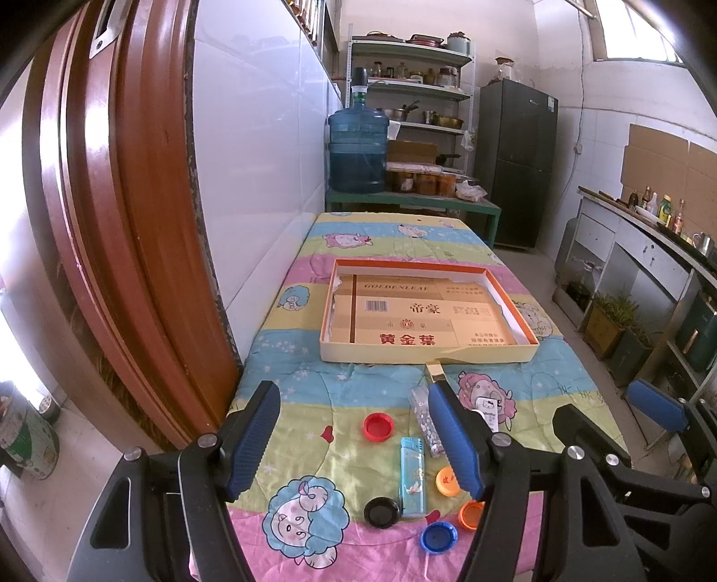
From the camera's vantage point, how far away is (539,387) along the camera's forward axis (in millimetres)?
298

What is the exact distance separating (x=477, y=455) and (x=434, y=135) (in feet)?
8.316

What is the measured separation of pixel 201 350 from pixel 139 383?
8.9cm

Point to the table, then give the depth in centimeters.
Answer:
[313, 286], 48.0 centimeters

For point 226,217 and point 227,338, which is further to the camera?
point 227,338

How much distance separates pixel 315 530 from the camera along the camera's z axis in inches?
6.86

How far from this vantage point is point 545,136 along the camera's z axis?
1473 mm

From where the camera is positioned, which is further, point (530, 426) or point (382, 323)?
point (382, 323)

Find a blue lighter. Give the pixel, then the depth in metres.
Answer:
(412,477), 0.211 metres

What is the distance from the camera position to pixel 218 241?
10.26 inches

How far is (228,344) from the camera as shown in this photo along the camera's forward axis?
0.974 ft

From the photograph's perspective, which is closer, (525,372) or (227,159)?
(227,159)

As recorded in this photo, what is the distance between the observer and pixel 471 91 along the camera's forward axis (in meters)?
1.555

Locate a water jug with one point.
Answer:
(357, 149)

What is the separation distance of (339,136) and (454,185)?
0.569 m

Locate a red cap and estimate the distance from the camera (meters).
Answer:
(379,425), 0.262 meters

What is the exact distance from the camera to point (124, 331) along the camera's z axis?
0.180 metres

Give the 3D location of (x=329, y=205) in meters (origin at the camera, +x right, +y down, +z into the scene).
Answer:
(-0.110, -0.467, 1.128)

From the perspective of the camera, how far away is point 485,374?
317mm

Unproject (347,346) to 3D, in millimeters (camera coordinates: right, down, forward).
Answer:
(-9, 39, 318)

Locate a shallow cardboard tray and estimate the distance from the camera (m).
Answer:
(429,353), 0.323 m

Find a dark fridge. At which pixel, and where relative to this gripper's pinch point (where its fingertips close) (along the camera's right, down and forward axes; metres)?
[515,161], offset (1.262, -1.228, 1.529)

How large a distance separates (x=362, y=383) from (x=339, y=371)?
0.105ft
